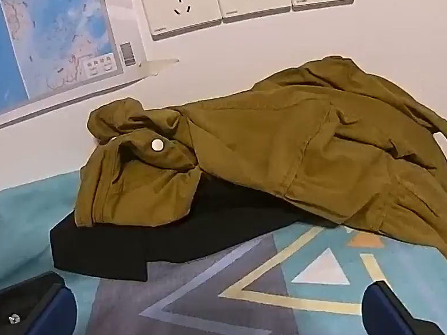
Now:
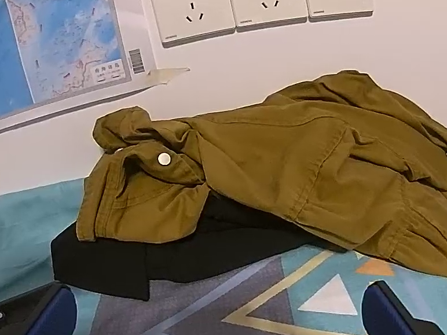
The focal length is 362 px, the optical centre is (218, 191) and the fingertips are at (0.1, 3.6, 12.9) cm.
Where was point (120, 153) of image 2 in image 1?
[114, 141]
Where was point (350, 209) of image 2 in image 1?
[337, 183]
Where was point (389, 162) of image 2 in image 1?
[375, 140]
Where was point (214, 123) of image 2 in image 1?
[204, 110]
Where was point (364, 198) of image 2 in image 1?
[351, 172]
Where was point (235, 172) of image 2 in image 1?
[226, 153]
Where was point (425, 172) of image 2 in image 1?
[410, 149]
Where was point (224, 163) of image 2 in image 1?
[216, 146]
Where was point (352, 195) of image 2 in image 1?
[339, 170]
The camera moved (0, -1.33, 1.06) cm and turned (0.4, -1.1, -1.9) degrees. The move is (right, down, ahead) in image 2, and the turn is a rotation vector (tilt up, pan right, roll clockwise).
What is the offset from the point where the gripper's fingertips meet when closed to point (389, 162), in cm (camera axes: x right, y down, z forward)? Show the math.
Match in image 1: (375, 140)
Lens distortion: too large to triangulate
Estimated depth ≈ 28.4 cm
Right of the camera ≈ 14.7 cm
Down from the camera ≈ -2.5 cm
Offset = (right, down, depth) - fingertips = (14.7, -2.5, 28.4) - (0.1, 3.6, 12.9) = (14.6, -6.1, 15.5) cm
Would the fingertips close on that exact spot? no
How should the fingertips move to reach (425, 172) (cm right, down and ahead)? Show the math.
Match in image 1: (410, 149)
Lens distortion: too large to triangulate
Estimated depth ≈ 29.1 cm
Right of the camera ≈ 18.9 cm
Down from the camera ≈ -1.8 cm
Offset = (right, down, depth) - fingertips = (18.9, -1.8, 29.1) - (0.1, 3.6, 12.9) = (18.8, -5.4, 16.2) cm
Would the fingertips close on that exact spot? no
